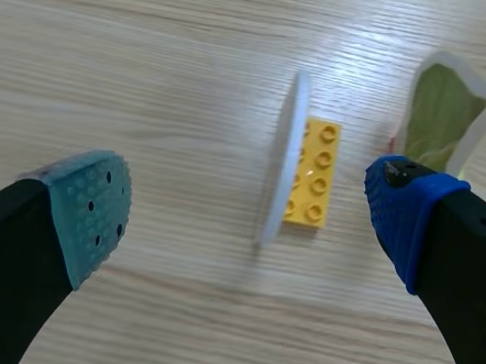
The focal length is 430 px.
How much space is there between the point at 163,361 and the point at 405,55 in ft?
0.84

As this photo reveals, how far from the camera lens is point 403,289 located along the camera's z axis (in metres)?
0.27

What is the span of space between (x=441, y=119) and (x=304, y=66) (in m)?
0.12

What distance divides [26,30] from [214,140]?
15.0 cm

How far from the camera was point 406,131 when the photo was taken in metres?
0.25

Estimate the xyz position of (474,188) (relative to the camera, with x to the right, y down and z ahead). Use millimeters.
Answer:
(156, 5, 276)

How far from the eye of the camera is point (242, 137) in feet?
0.94

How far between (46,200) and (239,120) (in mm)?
197

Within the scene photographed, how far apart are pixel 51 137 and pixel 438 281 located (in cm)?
26.0

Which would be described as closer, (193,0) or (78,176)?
(78,176)

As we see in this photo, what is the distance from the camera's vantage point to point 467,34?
0.29m

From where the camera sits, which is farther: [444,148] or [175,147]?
[175,147]

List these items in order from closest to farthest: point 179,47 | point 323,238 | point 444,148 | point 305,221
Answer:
point 444,148
point 305,221
point 323,238
point 179,47

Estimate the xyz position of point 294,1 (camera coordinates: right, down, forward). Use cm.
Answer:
(3.6, -13.0, 30.0)

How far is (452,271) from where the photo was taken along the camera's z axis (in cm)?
9.3

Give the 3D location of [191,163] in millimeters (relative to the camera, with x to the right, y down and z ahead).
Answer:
(-33, -12, 284)

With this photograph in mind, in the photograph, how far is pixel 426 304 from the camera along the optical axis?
10.6cm

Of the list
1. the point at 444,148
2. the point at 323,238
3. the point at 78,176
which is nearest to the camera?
the point at 78,176

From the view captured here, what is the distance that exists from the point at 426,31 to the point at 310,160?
0.14m

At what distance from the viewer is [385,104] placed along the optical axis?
287mm

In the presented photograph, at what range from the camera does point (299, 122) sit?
17.8 centimetres

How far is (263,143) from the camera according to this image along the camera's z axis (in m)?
0.28

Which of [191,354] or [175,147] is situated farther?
[175,147]
